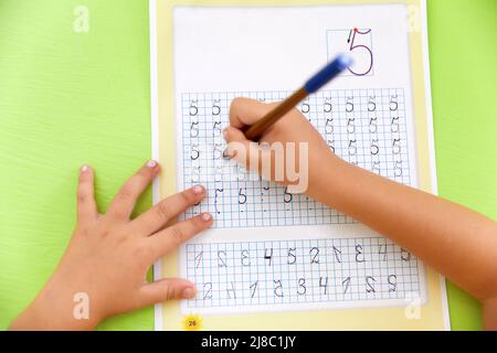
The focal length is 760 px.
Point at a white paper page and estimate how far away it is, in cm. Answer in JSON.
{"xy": [266, 214], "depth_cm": 58.4}
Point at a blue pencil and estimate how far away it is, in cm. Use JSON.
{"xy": [299, 96], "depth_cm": 49.1}
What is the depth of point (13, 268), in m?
0.573
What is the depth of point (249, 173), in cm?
58.5
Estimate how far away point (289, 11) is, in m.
0.600
